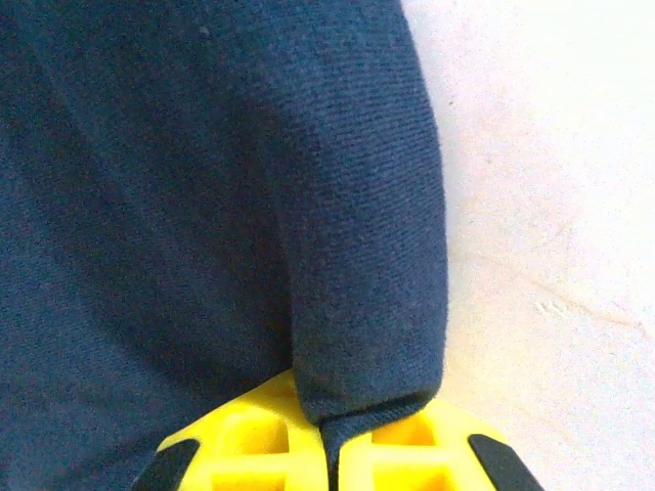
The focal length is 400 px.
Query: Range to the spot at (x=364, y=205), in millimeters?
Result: Looks like 56 mm.
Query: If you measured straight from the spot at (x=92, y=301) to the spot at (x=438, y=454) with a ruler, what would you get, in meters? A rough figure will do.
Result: 0.09 m
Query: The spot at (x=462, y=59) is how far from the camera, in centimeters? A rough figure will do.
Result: Somewhere near 6 cm.
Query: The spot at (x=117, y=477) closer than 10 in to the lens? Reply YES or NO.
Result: YES
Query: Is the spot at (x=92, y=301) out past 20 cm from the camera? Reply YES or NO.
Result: NO
